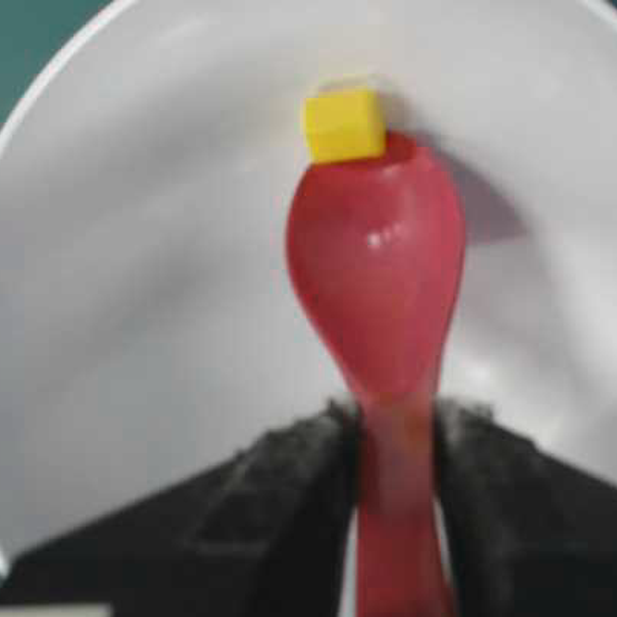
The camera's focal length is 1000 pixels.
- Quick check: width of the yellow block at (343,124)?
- approx. 1.5 centimeters
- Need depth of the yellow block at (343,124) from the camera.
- approx. 19.2 centimeters
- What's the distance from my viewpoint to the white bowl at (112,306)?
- approx. 20.4 centimeters
